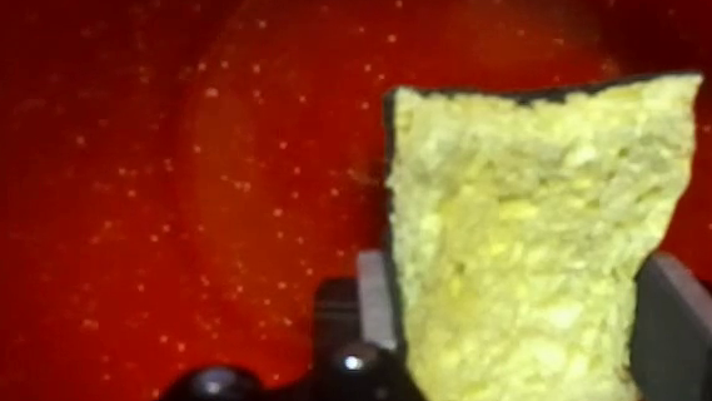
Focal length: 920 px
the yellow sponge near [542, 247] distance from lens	6 inches
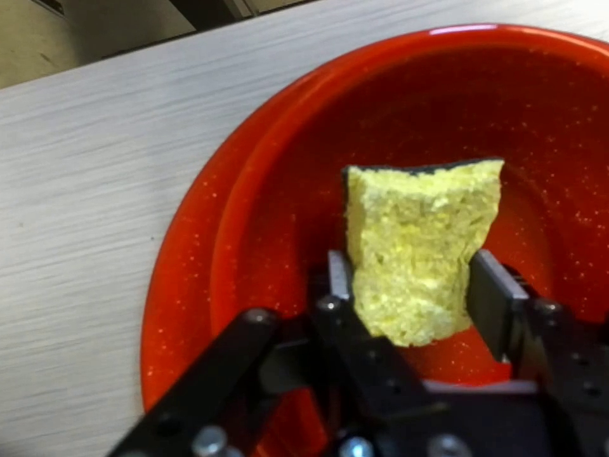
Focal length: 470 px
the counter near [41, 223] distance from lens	8 inches
